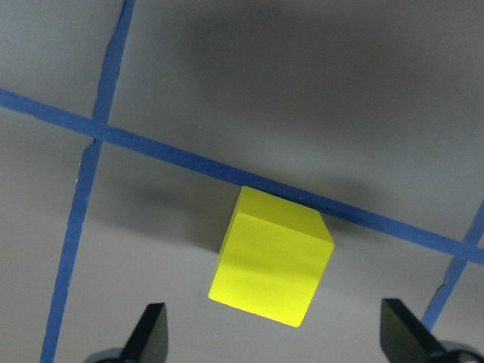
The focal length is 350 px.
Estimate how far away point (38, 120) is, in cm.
20.8
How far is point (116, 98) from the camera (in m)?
0.203
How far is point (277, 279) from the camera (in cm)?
16.9
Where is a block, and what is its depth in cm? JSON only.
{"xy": [277, 245], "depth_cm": 16.6}
